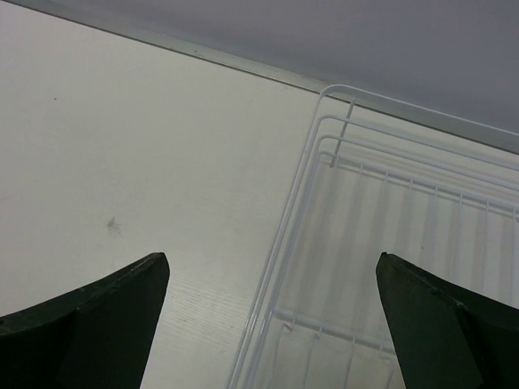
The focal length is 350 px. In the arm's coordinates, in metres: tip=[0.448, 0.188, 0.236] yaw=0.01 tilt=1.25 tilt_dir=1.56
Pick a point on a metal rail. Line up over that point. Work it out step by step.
Metal rail: pixel (211, 55)
Where the gripper would land: (262, 319)
Gap right in the image ≈ -0.076 m
Gap up in the image ≈ 0.357 m
Image right, in the arm's axes = (cos(yaw), sin(yaw)) = (cos(0.01), sin(0.01)) = (1.000, 0.010)
Image up, in the arm's axes = (-sin(yaw), cos(yaw)) = (-0.010, 1.000)
Move = gap right × image right + gap up × image up = -0.076 × (1.000, 0.010) + 0.357 × (-0.010, 1.000) = (-0.080, 0.356) m
Goal = tip + move = (0.448, 0.188) + (-0.080, 0.356) = (0.368, 0.544) m
Length of the move = √((-0.080)² + 0.356²) = 0.365 m
Lined up already (within 0.02 m)? 0.365 ≥ 0.02, so no
